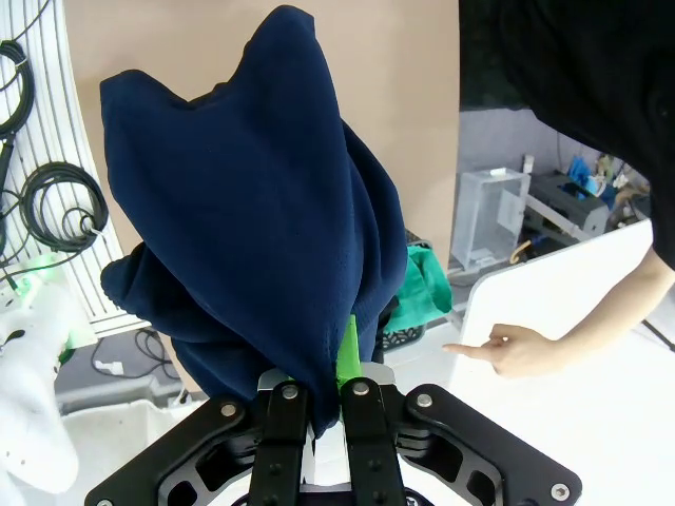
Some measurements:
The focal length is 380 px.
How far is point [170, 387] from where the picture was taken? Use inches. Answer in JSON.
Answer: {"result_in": 71.5}
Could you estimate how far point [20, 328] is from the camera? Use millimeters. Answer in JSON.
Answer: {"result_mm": 506}
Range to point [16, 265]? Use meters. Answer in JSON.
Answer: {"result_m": 0.580}
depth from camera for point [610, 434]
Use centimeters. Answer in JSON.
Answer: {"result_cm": 145.8}
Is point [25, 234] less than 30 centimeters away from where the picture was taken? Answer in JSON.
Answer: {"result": false}
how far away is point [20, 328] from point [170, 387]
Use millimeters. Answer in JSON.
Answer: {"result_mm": 1451}
